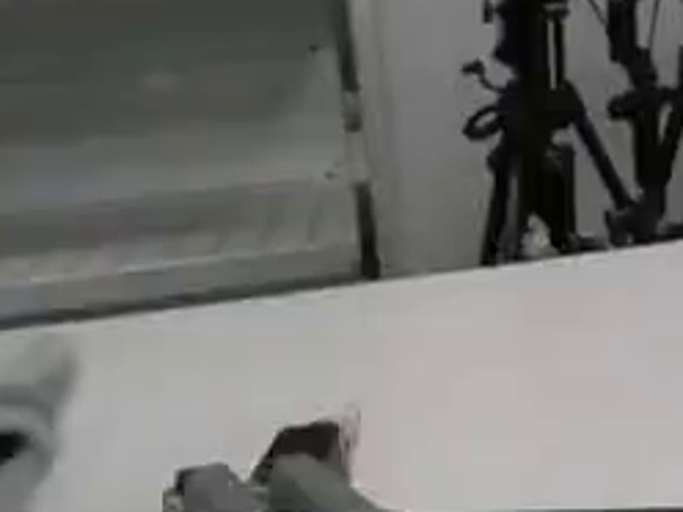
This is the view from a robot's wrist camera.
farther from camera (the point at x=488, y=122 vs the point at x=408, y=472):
The point at x=488, y=122.
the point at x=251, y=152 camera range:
5 feet.
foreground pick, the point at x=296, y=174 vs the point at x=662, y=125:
The point at x=662, y=125.
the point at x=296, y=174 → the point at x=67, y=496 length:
3 feet.
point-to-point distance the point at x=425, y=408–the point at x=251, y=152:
3 feet.
